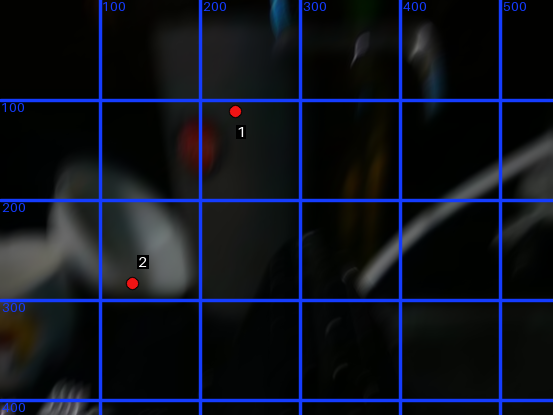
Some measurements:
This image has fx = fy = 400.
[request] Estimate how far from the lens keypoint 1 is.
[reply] 10.6 in
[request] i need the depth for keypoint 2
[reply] 12.5 in
